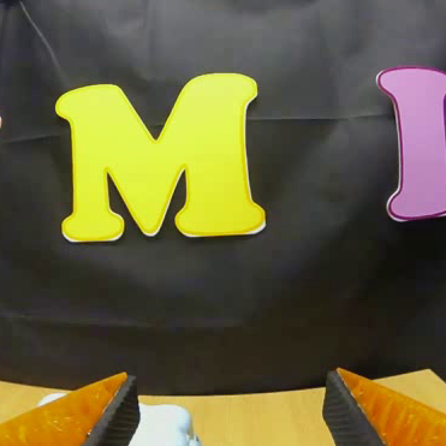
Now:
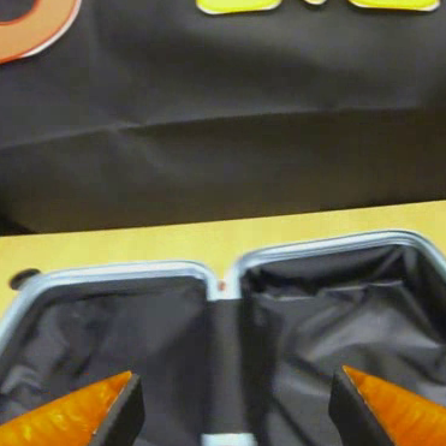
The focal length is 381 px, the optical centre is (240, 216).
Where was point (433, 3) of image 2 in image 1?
[260, 225]
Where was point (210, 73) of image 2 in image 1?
[72, 287]
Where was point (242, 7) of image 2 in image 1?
[94, 237]
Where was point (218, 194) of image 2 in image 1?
[83, 375]
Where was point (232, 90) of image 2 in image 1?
[87, 302]
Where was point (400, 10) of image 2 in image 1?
[227, 236]
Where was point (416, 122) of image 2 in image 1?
[245, 331]
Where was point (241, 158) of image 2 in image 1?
[97, 352]
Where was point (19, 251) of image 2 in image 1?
out of view
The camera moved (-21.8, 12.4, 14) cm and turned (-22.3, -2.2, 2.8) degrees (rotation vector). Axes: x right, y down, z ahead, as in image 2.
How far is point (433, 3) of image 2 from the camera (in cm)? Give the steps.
Same point in image 1: (260, 225)
Lens distortion: too large to triangulate
Estimated depth ~ 40.0 cm
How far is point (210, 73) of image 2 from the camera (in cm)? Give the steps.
Same point in image 1: (72, 287)
Lens distortion: too large to triangulate
Estimated depth ~ 46.1 cm
